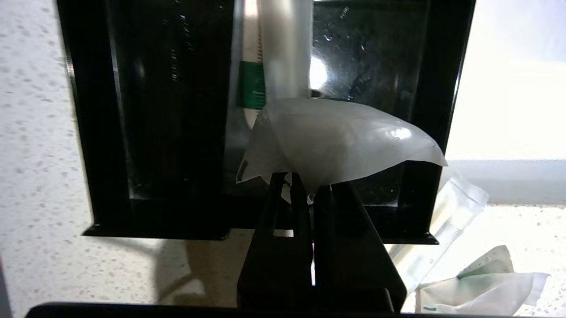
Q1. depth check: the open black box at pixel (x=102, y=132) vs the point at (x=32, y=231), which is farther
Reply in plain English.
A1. The point at (x=32, y=231), I'd say.

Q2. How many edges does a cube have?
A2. Twelve

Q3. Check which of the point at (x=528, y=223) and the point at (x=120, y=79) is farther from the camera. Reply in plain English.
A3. Probably the point at (x=528, y=223).

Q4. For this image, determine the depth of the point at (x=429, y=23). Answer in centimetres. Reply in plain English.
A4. I'd estimate 17.1 cm.

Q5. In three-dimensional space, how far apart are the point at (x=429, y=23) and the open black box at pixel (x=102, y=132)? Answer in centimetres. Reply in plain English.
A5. Roughly 20.5 cm in a straight line.

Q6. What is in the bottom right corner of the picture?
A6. A crumpled, pale translucent wrapper

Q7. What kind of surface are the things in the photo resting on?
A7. They are on a light, speckled surface.

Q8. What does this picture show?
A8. A black gripper holds a piece of translucent plastic wrapping over a black tray with compartments, with more wrapped items nearby on a speckled surface.

